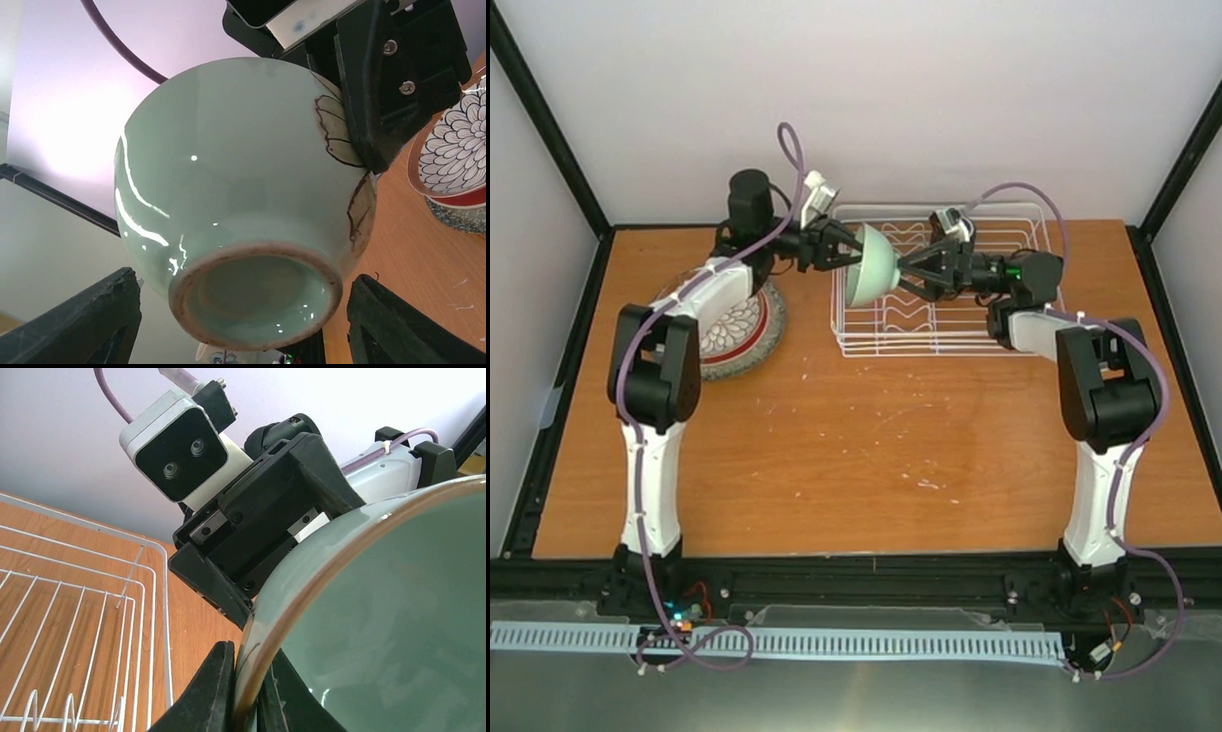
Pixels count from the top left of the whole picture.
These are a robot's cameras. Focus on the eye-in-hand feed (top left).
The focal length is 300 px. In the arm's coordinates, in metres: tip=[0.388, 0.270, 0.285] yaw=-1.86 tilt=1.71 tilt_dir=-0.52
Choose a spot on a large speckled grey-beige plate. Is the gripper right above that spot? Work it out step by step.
Large speckled grey-beige plate: at (465, 215)
Going straight down, the gripper lands at: (250, 283)
Offset right in the picture: about 0.080 m
Offset up in the picture: about 0.271 m
Picture right, in the arm's axes = (cos(yaw), sin(yaw)) = (cos(-1.86), sin(-1.86)) = (-0.285, -0.958)
Picture up, in the arm's axes = (-sin(yaw), cos(yaw)) = (0.958, -0.285)
Move = offset right * picture right + offset up * picture up = 0.080 * (-0.285, -0.958) + 0.271 * (0.958, -0.285) = (0.237, -0.154) m
New position = tip + move = (0.388, 0.270) + (0.237, -0.154) = (0.625, 0.116) m
Distance to move = sqrt(0.237^2 + (-0.154)^2) = 0.283 m
Lined up (within 0.02 m)? 0.283 >= 0.02, so no
